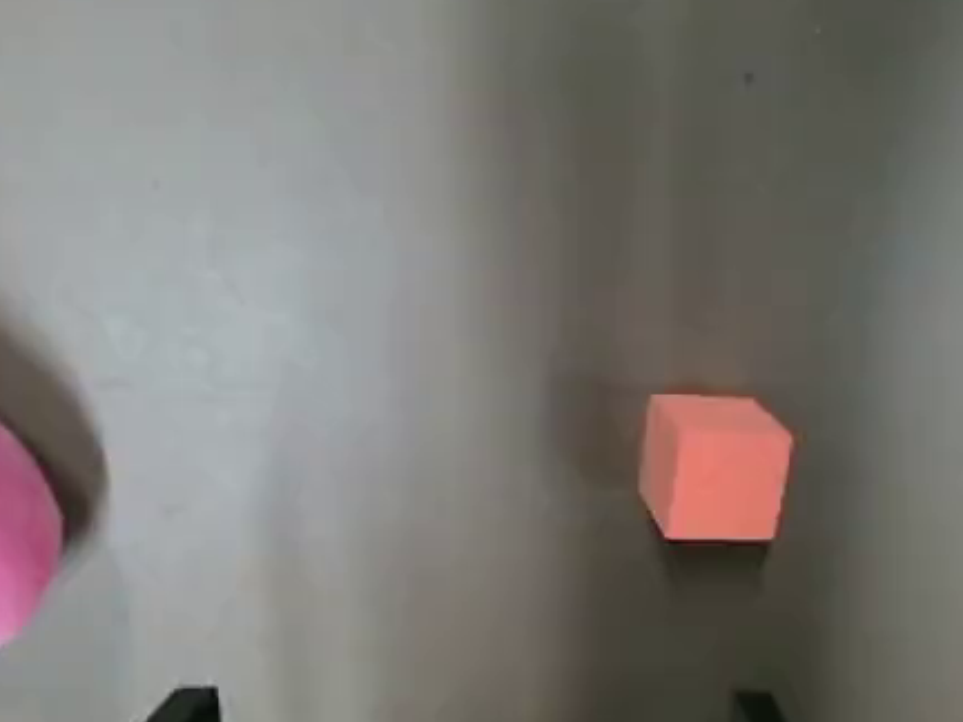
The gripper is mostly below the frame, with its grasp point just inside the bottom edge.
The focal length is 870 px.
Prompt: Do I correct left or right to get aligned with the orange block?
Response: right

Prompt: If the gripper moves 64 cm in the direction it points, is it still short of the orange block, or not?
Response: No

